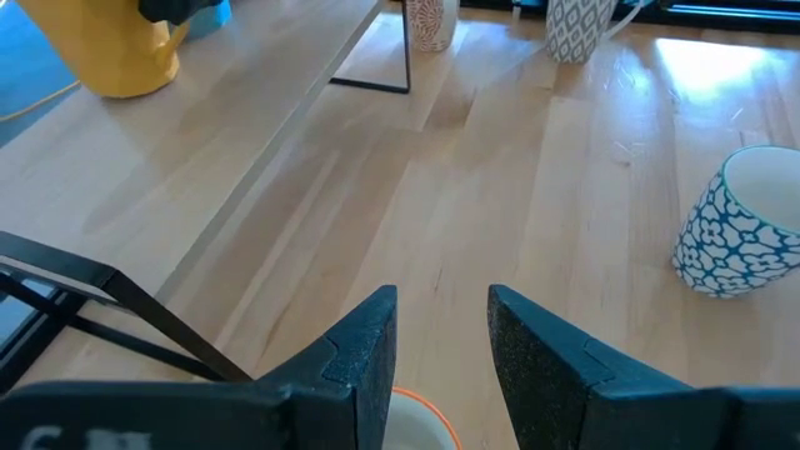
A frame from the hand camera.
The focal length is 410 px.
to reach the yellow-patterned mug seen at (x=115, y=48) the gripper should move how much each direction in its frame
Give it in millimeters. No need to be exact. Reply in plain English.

212 mm to the left, 79 mm up and 209 mm forward to reach the yellow-patterned mug seen at (x=115, y=48).

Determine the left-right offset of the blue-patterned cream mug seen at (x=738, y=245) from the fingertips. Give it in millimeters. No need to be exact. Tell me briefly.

About 227 mm to the right, I think.

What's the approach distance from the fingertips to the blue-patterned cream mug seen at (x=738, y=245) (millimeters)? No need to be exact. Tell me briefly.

Estimated 168 mm.

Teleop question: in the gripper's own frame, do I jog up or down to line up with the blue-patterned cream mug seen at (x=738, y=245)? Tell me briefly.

It's down.

